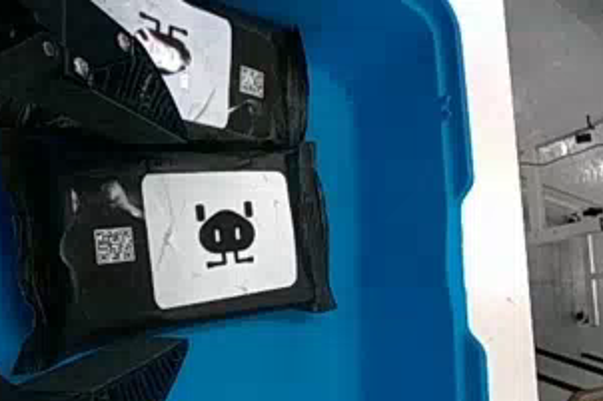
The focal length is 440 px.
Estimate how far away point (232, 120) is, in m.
0.211
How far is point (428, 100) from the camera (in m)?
0.254
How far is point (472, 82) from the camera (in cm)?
40.0
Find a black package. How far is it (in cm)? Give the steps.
Position in the image: (172, 234)
Edge pixels: (20, 254), (327, 237)
Apparent span = √((327 − 20)² + (254 − 237)²) = 307 px
True span ≈ 13.4 cm
Depth = focal length × true span / apparent span = 440 × 13.4 / 307 = 19.2 cm
